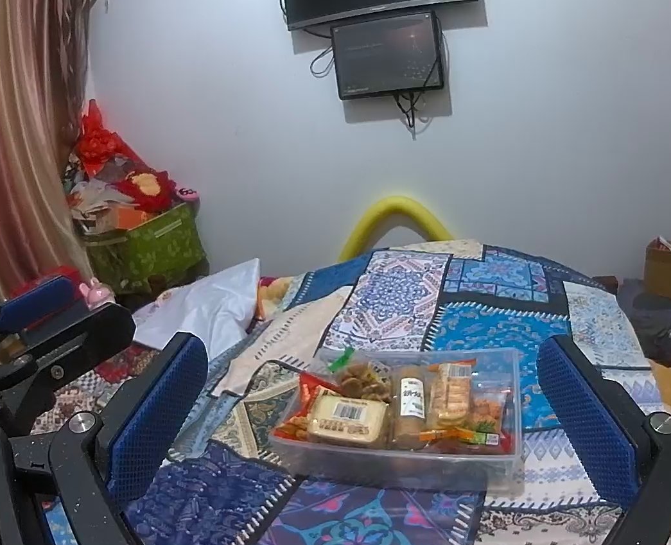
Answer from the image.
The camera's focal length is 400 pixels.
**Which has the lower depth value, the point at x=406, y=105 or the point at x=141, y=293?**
point at x=406, y=105

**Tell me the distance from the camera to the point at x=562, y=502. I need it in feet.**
1.0

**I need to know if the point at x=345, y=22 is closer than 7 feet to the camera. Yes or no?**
Yes

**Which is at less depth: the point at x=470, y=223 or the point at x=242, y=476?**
point at x=242, y=476

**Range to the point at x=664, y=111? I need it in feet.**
3.3

